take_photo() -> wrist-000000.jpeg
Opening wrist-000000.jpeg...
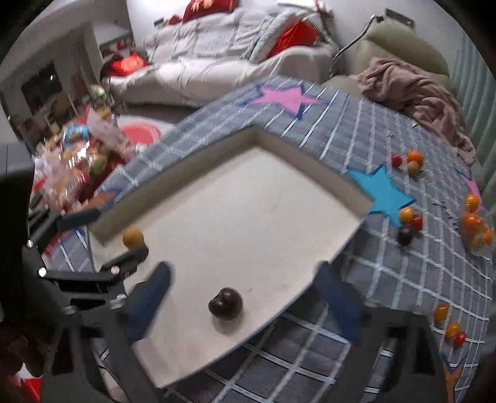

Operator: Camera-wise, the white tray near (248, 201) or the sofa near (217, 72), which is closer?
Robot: I'd say the white tray.
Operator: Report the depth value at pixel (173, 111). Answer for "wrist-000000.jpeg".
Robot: 157.4 centimetres from the camera.
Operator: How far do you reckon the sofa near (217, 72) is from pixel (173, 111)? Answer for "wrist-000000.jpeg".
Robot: That's roughly 79.8 centimetres.
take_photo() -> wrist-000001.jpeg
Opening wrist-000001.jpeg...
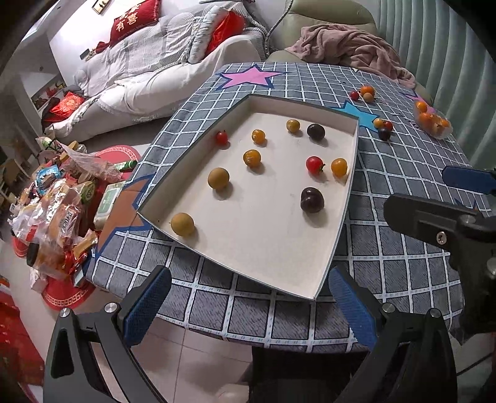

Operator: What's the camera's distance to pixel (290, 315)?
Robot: Around 15.5 centimetres.
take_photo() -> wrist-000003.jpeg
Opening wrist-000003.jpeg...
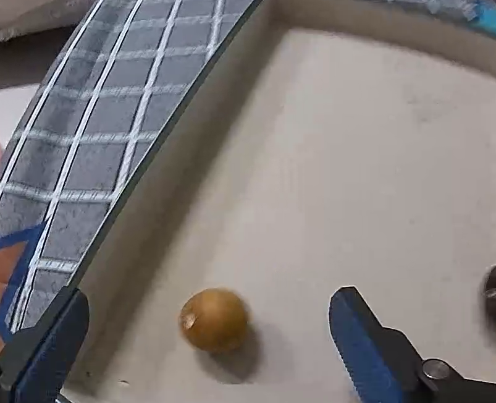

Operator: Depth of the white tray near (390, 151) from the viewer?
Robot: The depth is 19.9 centimetres.
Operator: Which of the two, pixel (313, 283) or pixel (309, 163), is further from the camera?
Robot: My answer is pixel (309, 163).
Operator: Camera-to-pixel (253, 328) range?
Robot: I'd estimate 15.6 centimetres.
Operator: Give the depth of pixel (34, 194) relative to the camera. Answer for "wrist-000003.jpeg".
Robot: That's 20.0 centimetres.
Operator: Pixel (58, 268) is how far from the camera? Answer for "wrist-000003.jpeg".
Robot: Roughly 17.7 centimetres from the viewpoint.
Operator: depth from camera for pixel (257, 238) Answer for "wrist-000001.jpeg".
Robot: Looks like 19.9 centimetres.
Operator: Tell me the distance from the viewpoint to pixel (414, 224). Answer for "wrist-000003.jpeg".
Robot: Somewhere near 17.6 centimetres.
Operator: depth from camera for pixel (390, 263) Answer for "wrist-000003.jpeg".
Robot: Looks like 16.7 centimetres.
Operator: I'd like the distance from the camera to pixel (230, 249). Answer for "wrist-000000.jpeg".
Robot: That's 19.3 centimetres.
